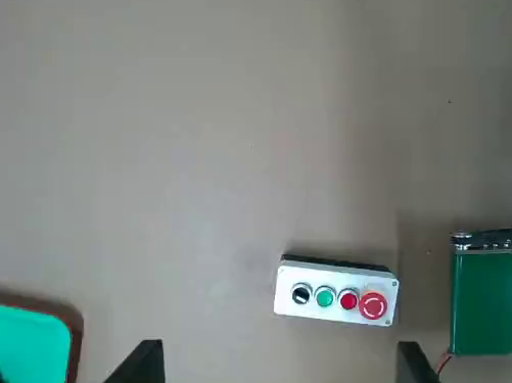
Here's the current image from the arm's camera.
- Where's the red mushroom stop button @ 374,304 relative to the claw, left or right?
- right
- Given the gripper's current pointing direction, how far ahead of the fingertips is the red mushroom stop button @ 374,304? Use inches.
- approx. 14.7 inches
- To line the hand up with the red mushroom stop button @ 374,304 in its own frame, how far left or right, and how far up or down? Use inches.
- right by 3.8 inches, down by 4.5 inches
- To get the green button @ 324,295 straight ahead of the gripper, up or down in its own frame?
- down
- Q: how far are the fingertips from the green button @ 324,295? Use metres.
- approx. 0.397 metres
